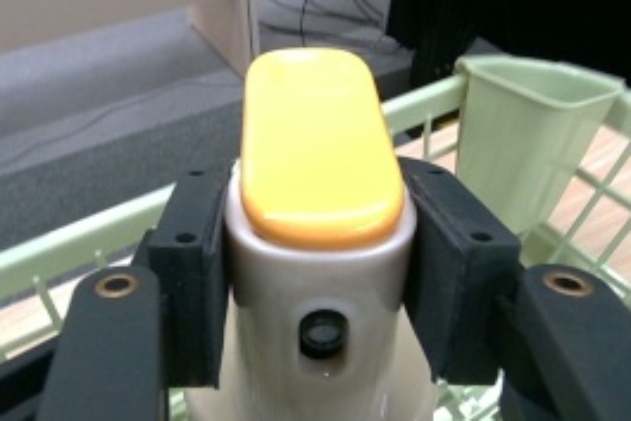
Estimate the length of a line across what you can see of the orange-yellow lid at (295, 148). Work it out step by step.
Physical size ~ 2.6 cm
Endpoints: (241, 148), (391, 148)
Size in pixels = 391 - 241 = 150 px
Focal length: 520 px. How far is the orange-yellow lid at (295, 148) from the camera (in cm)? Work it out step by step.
Distance from the camera = focal length * physical size / size in pixels = 520 * 2.6 / 150 = 9.0 cm
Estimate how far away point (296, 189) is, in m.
0.081
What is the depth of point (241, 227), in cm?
8.3
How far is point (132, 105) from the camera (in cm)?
177.2
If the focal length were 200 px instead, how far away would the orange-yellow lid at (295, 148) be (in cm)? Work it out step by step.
Distance from the camera = focal length * physical size / size in pixels = 200 * 2.6 / 150 = 3.5 cm
